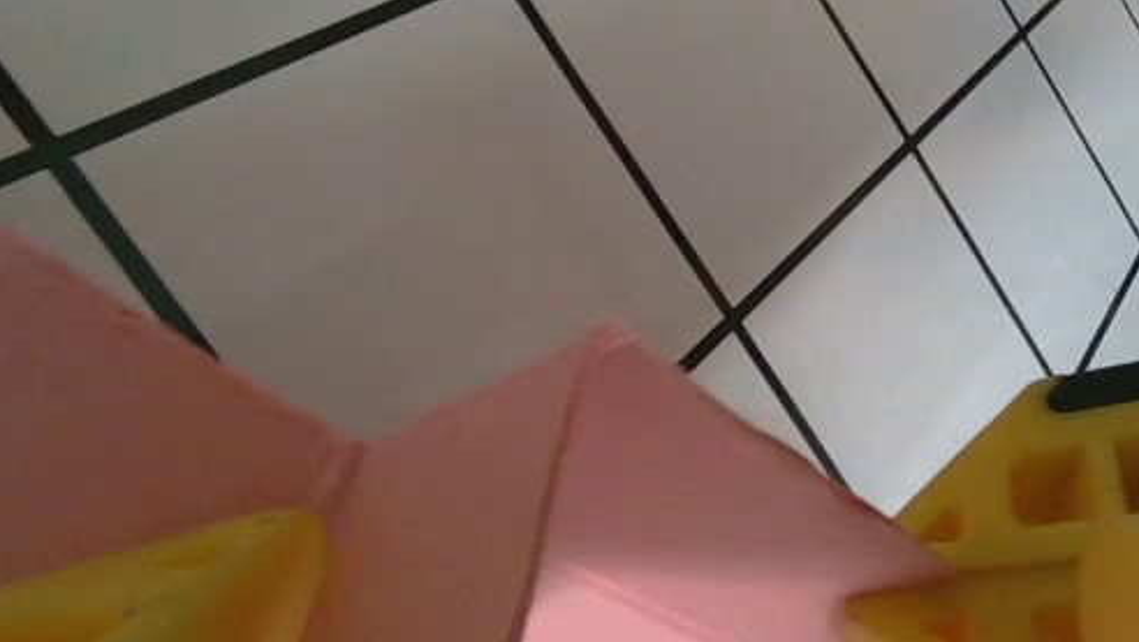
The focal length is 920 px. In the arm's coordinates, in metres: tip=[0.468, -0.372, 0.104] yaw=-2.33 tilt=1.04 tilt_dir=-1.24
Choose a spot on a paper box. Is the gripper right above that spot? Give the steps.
Paper box: at (591, 578)
Spot straight below the gripper: (614, 564)
Error right in the image ≈ 0.005 m (measured in the arm's xy plane; from this camera angle, the point appears left of the landing spot)
Error up in the image ≈ -0.001 m
Image right, in the arm's axes = (cos(yaw), sin(yaw)) = (cos(-2.33), sin(-2.33)) = (-0.688, -0.725)
Image up, in the arm's axes = (-sin(yaw), cos(yaw)) = (0.725, -0.688)
Move = error right × image right + error up × image up = 0.005 × (-0.688, -0.725) + (-0.001) × (0.725, -0.688) = (-0.004, -0.003) m
Goal = tip + move = (0.468, -0.372) + (-0.004, -0.003) = (0.464, -0.375) m
Distance to move = √((-0.004)² + (-0.003)²) = 0.005 m
Lined up (within 0.02 m)? 0.005 < 0.02, so yes
